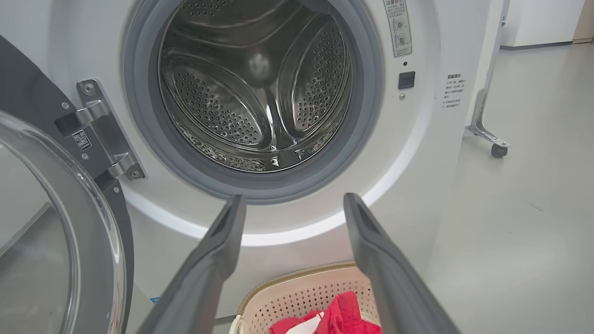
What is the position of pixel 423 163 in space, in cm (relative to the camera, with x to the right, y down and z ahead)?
(20.2, -0.5, 40.2)

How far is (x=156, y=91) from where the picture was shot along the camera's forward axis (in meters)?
0.325

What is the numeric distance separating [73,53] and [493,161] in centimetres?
144.8

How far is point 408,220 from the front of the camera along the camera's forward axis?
1.556 feet

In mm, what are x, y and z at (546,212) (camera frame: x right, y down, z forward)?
(880, 161, 856)

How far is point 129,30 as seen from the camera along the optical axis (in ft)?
0.906

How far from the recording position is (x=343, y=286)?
1.588ft

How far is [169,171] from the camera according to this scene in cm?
36.5

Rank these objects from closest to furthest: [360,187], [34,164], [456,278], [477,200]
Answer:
[34,164] < [360,187] < [456,278] < [477,200]

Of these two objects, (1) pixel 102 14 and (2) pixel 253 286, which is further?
(2) pixel 253 286

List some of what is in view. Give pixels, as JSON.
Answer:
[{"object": "drum", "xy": [260, 75]}]

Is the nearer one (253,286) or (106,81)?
(106,81)

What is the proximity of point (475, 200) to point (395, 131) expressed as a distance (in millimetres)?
730

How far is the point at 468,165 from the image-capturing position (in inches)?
43.06

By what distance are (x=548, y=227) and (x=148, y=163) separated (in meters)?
1.142

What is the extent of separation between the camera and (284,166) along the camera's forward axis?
1.330 ft

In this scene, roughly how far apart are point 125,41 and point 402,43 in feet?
1.104

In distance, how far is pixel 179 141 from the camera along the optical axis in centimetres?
35.8
